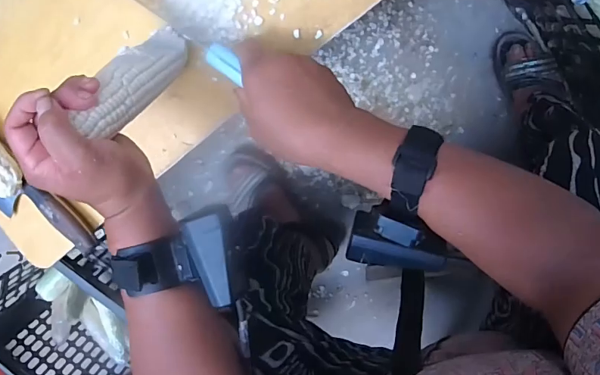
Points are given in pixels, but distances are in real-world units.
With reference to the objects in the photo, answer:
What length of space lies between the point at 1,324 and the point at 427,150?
2.681 ft

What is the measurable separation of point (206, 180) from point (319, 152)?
51.7cm

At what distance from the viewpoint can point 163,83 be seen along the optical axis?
1.195 ft

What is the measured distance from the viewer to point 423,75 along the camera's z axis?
0.676 metres

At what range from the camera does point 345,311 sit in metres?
0.830

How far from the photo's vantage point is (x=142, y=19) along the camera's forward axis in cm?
40.8

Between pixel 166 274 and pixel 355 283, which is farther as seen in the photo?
pixel 355 283

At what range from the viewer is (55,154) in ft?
0.860

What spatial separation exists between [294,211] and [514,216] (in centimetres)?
51.4

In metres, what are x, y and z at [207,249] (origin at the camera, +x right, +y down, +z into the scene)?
(-0.062, 0.043, 0.310)

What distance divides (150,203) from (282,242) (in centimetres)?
33.2

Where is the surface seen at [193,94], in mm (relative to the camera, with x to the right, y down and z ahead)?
(-101, -90, 433)

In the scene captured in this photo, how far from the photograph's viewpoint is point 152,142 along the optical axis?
45.3 centimetres

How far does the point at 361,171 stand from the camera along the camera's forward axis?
1.037ft

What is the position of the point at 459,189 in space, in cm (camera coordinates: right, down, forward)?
(9.7, 0.2, 27.2)

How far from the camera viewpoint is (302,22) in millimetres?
387

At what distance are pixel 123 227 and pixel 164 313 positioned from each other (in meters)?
0.068

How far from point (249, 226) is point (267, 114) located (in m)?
0.294

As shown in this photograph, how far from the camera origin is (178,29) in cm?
39.8
